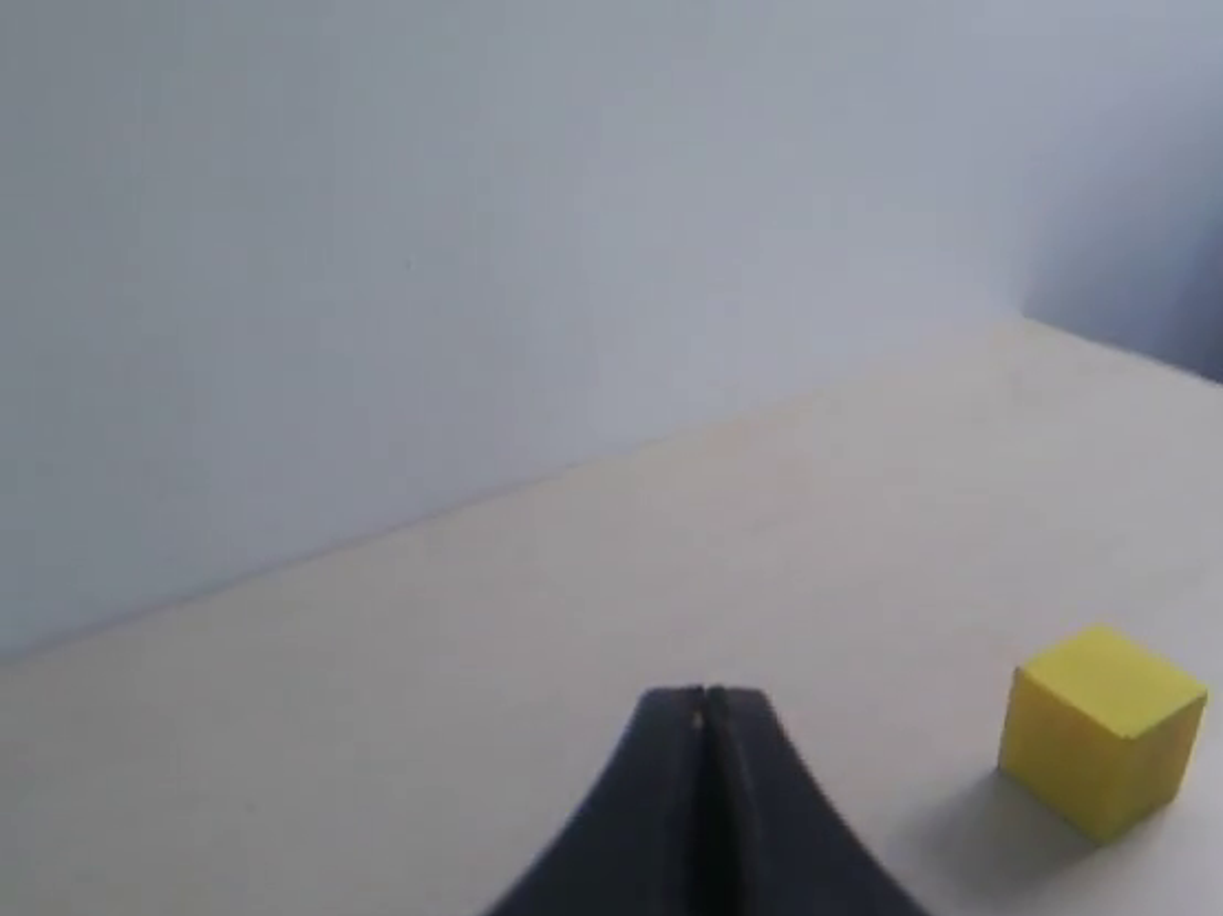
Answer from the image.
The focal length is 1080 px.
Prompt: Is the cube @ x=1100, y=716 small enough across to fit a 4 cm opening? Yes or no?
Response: no

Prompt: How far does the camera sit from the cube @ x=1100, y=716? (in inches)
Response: 18.2

